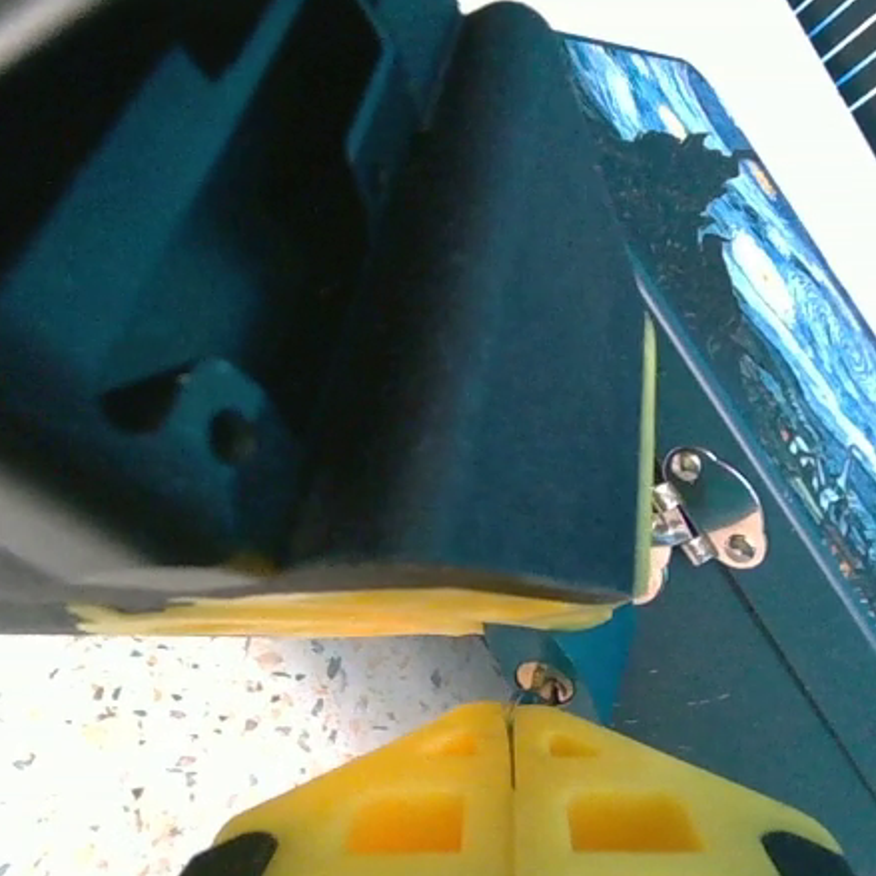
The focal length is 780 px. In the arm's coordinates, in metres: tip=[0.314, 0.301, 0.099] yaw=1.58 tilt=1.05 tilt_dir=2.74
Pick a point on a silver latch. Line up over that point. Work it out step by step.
Silver latch: at (711, 509)
Going straight down, the gripper lands at: (267, 785)
Gap right in the image ≈ 0.039 m
Gap up in the image ≈ 0.039 m
Image right, in the arm's axes = (cos(yaw), sin(yaw)) = (cos(1.58), sin(1.58)) = (-0.009, 1.000)
Image up, in the arm's axes = (-sin(yaw), cos(yaw)) = (-1.000, -0.009)
Move = gap right × image right + gap up × image up = 0.039 × (-0.009, 1.000) + 0.039 × (-1.000, -0.009) = (-0.039, 0.039) m
Goal = tip + move = (0.314, 0.301) + (-0.039, 0.039) = (0.275, 0.340) m
Distance to move = √((-0.039)² + 0.039²) = 0.055 m
Lined up before moving (within 0.02 m)? 0.055 ≥ 0.02, so no
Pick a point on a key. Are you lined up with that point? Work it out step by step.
Key: at (537, 681)
Going straight down, the gripper lands at: (267, 785)
Gap right in the image ≈ 0.006 m
Gap up in the image ≈ 0.009 m
Image right, in the arm's axes = (cos(yaw), sin(yaw)) = (cos(1.58), sin(1.58)) = (-0.009, 1.000)
Image up, in the arm's axes = (-sin(yaw), cos(yaw)) = (-1.000, -0.009)
Move = gap right × image right + gap up × image up = 0.006 × (-0.009, 1.000) + 0.009 × (-1.000, -0.009) = (-0.009, 0.006) m
Goal = tip + move = (0.314, 0.301) + (-0.009, 0.006) = (0.305, 0.307) m
Distance to move = √((-0.009)² + 0.006²) = 0.011 m
Lined up (within 0.02 m)? 0.011 < 0.02, so yes
